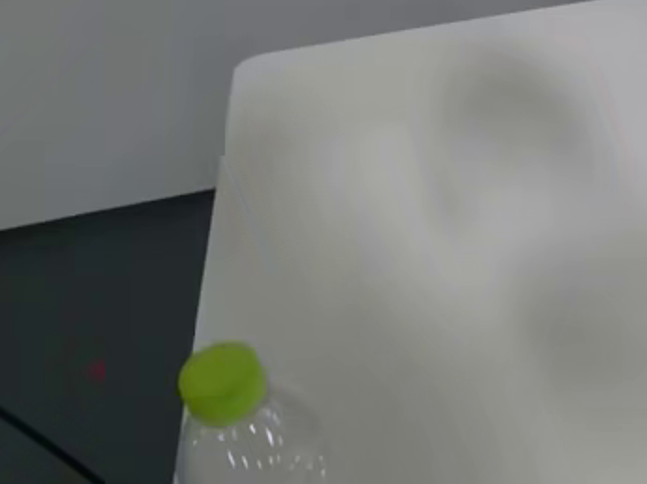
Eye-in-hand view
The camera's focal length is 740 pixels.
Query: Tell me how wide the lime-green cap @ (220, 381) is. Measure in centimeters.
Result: Just about 3.1 centimeters.
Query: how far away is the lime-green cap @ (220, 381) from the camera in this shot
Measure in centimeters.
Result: 27.4 centimeters or so.
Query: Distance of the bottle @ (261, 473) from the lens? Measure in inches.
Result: Close to 11.2 inches.
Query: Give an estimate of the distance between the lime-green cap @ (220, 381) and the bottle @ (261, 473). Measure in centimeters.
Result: Straight line: 4.1 centimeters.
